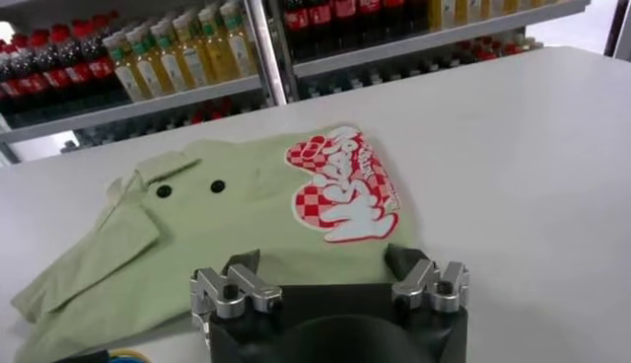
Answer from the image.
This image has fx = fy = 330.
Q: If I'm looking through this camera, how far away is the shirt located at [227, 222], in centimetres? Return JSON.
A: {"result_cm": 26.6}
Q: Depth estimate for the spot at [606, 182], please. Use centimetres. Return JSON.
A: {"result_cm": 25.2}
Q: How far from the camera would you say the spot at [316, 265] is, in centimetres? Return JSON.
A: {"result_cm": 22.8}
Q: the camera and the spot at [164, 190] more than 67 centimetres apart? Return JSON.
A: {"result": false}
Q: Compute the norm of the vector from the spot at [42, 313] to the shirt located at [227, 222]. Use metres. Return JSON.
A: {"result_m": 0.142}
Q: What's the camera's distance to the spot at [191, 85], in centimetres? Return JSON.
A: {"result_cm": 103.3}
